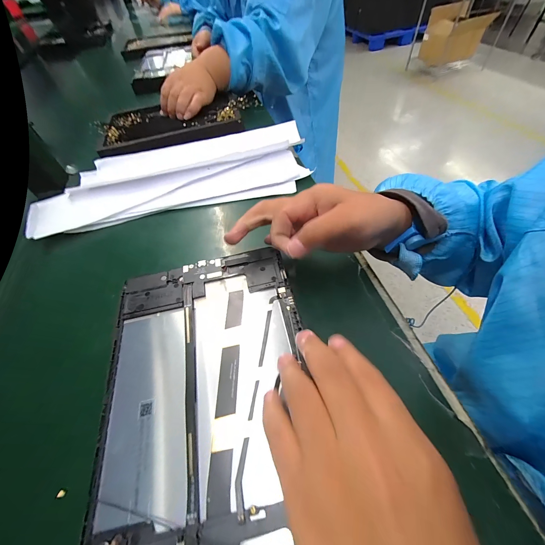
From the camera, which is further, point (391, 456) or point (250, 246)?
point (250, 246)

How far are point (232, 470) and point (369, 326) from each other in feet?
0.491

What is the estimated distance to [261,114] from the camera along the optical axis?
451 millimetres

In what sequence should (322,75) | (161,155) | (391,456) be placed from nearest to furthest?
(391,456)
(161,155)
(322,75)

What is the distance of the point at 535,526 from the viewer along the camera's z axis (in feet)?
0.465

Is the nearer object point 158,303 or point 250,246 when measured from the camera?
point 158,303

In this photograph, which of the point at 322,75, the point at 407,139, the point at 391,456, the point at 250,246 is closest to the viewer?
the point at 391,456

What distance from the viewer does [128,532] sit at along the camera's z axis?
0.135 meters

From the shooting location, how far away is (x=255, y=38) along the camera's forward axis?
431mm

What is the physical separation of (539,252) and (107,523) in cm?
30.0

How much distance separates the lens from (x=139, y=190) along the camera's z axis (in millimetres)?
337

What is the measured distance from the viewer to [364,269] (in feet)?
0.826

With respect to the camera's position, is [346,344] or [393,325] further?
[393,325]

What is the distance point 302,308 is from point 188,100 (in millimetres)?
418

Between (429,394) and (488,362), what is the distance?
4.6 centimetres

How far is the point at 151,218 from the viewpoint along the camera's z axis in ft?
1.060

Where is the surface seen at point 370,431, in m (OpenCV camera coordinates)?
(0.039, 0.064, 0.099)

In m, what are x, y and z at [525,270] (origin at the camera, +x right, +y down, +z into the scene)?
(0.161, -0.001, 0.158)

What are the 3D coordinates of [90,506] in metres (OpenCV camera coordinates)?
(-0.105, 0.135, 0.143)

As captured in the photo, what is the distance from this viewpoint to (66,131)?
1887 mm

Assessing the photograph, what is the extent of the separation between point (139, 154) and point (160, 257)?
20.6 centimetres

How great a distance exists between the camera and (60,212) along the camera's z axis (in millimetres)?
328

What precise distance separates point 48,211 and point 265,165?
29.9 cm
